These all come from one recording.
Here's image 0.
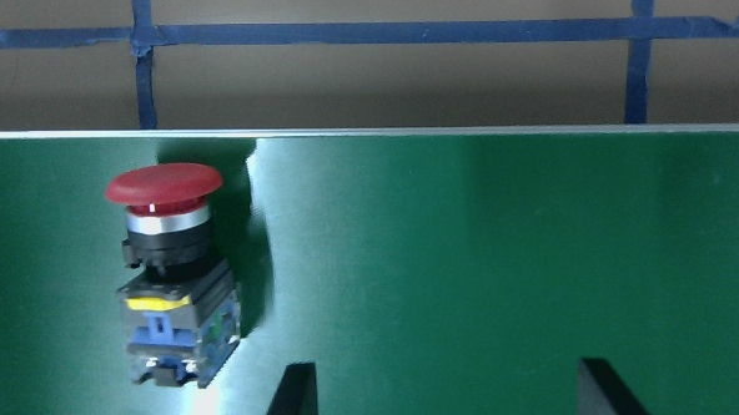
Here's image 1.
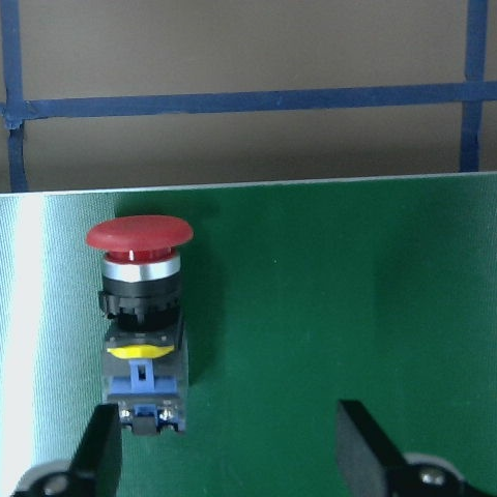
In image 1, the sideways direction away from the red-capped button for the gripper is right.
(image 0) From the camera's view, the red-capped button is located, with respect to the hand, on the left.
